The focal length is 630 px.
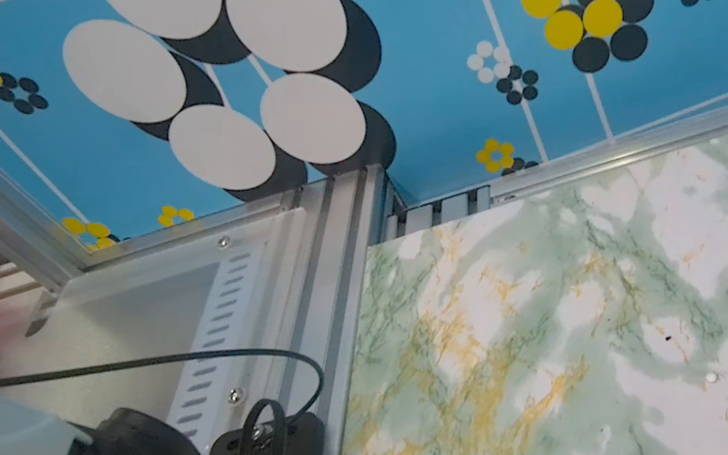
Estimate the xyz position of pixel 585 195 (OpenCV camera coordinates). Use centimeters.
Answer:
(15.1, -2.1, 40.4)

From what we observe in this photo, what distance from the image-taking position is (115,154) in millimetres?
576

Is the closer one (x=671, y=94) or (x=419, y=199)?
(x=671, y=94)

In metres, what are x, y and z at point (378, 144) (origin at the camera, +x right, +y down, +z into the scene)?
(0.017, -0.063, 0.526)

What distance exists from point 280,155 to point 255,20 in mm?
109

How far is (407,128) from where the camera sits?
1.682ft

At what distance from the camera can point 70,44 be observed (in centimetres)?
51.4

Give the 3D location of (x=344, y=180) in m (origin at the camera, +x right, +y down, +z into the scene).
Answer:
(-0.009, -0.036, 0.547)

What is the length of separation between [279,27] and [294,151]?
102 millimetres

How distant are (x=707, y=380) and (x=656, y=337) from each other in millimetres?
37

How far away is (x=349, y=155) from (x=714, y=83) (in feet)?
0.973

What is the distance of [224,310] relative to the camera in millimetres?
506

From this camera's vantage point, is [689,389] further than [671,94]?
No

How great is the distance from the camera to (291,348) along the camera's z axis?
0.445 m

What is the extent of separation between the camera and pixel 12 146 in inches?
23.10

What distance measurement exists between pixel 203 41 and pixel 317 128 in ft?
0.312

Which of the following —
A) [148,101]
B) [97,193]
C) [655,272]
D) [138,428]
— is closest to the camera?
[138,428]

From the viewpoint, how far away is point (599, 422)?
0.977ft

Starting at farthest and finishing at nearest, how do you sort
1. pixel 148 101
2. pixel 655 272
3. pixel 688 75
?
pixel 148 101
pixel 688 75
pixel 655 272

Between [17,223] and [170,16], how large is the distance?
23.6 centimetres

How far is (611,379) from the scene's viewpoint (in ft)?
1.014

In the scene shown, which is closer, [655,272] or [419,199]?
[655,272]

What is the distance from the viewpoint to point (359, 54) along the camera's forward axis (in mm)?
477
